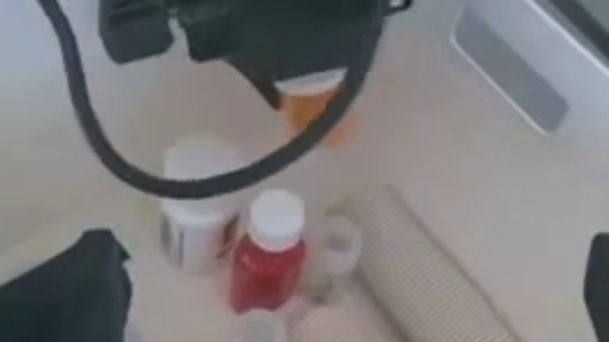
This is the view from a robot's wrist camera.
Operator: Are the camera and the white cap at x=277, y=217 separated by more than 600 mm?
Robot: Nope.
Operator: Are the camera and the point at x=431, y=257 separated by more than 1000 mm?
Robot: Nope.
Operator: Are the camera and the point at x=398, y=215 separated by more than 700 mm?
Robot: Nope.
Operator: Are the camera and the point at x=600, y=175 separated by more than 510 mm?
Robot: Nope.
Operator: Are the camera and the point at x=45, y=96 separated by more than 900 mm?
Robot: Nope.
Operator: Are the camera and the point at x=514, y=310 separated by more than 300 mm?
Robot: Yep.
